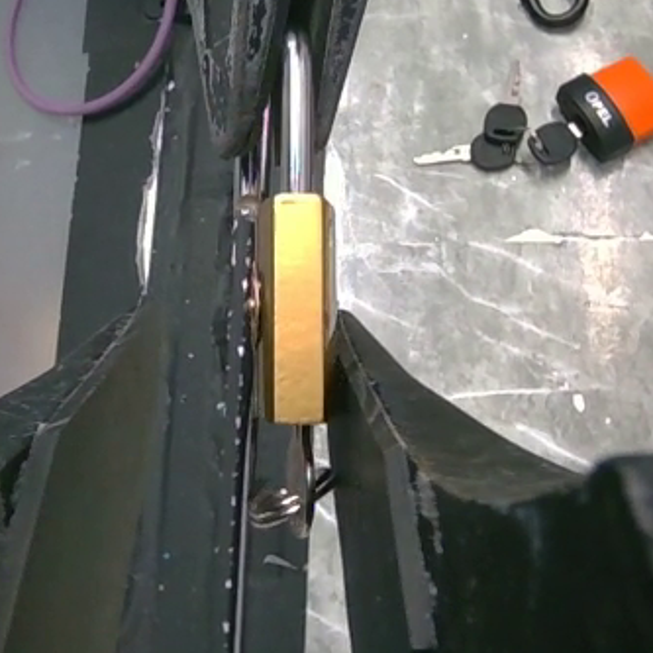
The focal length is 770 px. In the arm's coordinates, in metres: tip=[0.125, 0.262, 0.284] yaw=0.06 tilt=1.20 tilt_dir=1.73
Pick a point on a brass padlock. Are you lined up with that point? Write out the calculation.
Brass padlock: at (295, 242)
Going straight down, the gripper lands at: (392, 424)
Offset right in the image: about 0.022 m, after correcting for the viewing angle (in raw pixels, the point is left of the landing spot)
Offset up in the image: about 0.003 m
Image right, in the arm's axes = (cos(yaw), sin(yaw)) = (cos(0.06), sin(0.06)) = (0.998, 0.060)
Image up, in the arm's axes = (-sin(yaw), cos(yaw)) = (-0.060, 0.998)
Move = offset right * image right + offset up * image up = 0.022 * (0.998, 0.060) + 0.003 * (-0.060, 0.998) = (0.022, 0.004) m
New position = tip + move = (0.125, 0.262) + (0.022, 0.004) = (0.147, 0.266) m
Distance to move = sqrt(0.022^2 + 0.004^2) = 0.022 m
Lined up (within 0.02 m)? 0.022 >= 0.02, so no
